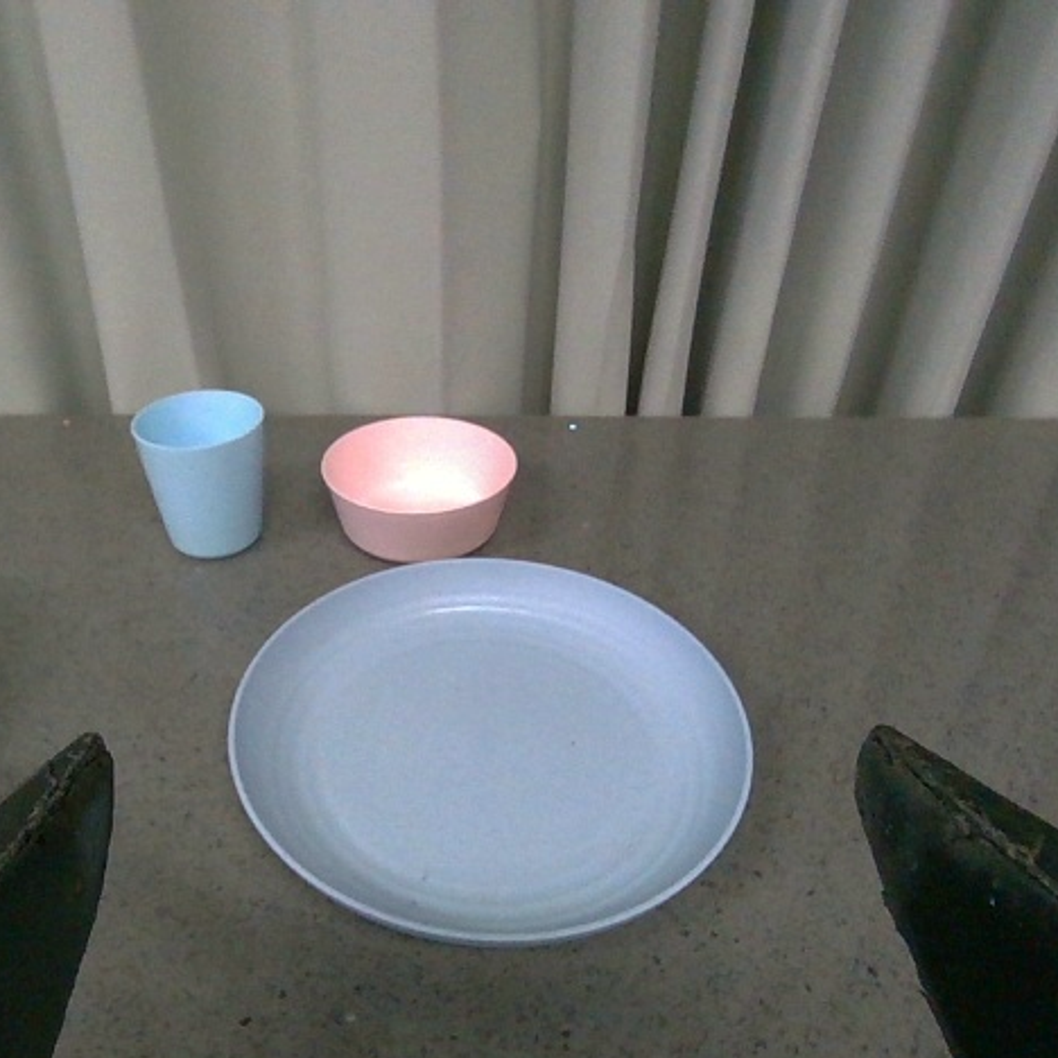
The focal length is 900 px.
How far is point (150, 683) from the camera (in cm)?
45.5
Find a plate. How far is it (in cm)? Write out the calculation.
Position in the image: (489, 751)
Endpoints: (229, 751), (751, 751)
Size in the image = 751 - 229 = 522 px
Physical size ≈ 21.8 cm
Distance from the camera = focal length · physical size / size in the image = 900 · 21.8 / 522 = 37.6 cm
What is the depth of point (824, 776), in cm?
39.9
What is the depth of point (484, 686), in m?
0.443
